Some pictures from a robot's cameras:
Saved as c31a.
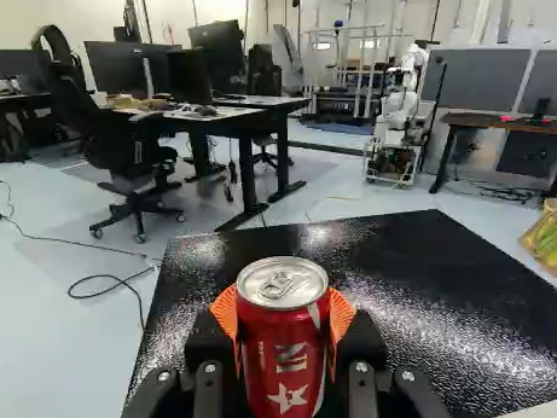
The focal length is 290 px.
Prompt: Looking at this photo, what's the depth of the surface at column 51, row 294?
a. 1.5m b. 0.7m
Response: a. 1.5m

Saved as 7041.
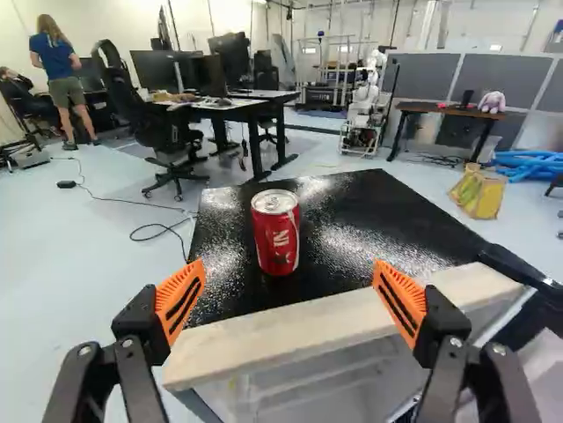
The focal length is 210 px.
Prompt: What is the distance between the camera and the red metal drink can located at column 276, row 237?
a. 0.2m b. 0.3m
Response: b. 0.3m

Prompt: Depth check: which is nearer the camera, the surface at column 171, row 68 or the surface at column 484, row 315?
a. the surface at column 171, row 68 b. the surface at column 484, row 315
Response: b. the surface at column 484, row 315

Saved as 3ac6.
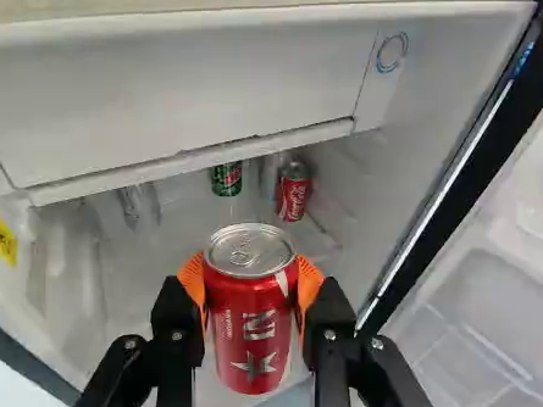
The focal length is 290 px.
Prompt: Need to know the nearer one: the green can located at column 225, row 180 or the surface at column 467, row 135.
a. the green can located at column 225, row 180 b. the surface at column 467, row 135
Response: b. the surface at column 467, row 135

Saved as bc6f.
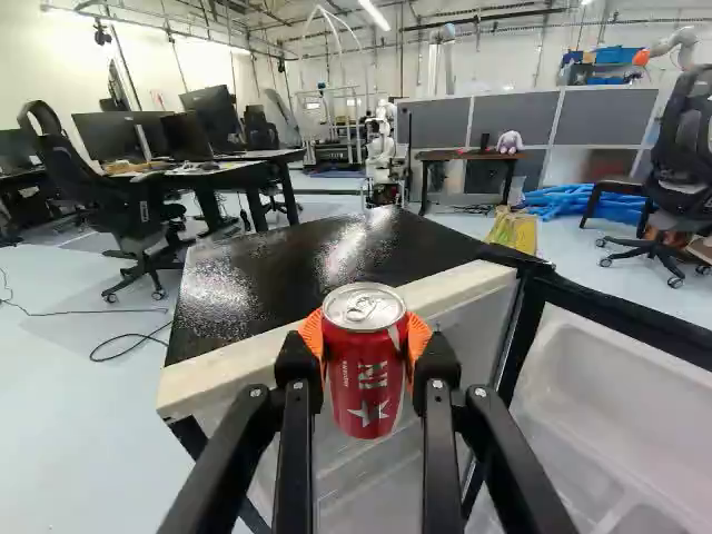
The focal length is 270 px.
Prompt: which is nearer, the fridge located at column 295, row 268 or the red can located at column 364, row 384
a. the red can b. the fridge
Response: a. the red can

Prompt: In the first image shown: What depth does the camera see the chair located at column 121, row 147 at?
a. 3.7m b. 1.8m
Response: b. 1.8m

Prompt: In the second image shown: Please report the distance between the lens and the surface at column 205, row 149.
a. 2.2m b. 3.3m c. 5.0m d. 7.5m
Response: b. 3.3m

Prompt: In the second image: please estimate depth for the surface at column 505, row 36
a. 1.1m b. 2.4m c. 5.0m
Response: c. 5.0m

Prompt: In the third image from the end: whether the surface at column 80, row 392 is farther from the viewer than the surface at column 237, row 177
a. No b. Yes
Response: a. No

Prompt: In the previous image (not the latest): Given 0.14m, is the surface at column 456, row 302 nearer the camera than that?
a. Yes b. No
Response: b. No

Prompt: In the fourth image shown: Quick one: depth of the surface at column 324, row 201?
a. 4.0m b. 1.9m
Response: a. 4.0m

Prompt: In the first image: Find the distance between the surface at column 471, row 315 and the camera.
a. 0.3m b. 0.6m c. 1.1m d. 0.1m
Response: a. 0.3m

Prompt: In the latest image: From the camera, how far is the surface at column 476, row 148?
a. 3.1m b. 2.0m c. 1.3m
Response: a. 3.1m

